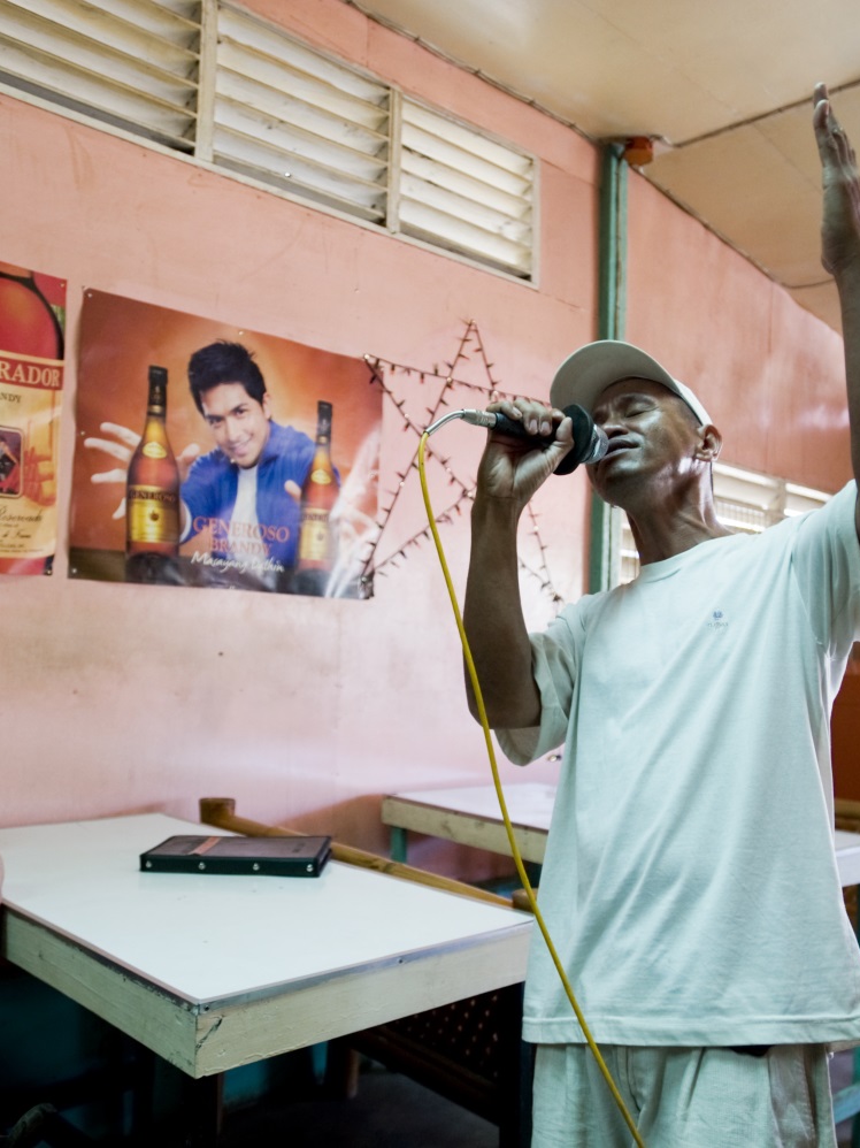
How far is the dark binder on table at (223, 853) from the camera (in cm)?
173.0
